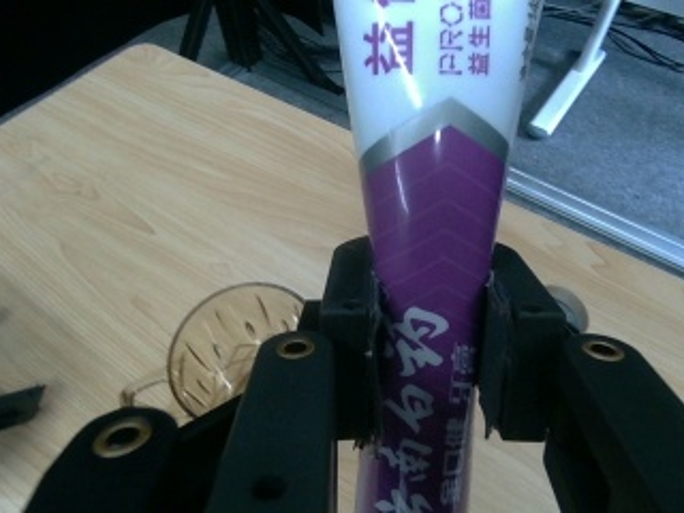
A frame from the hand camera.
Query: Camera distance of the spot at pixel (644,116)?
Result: Somewhere near 52.2 inches.
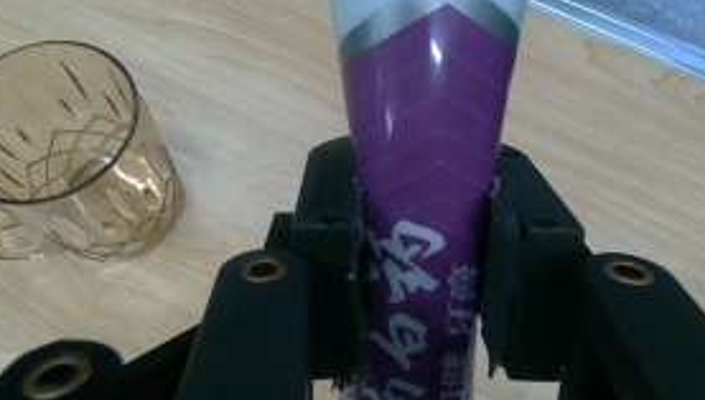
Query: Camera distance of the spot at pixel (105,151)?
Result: Somewhere near 12.6 inches.
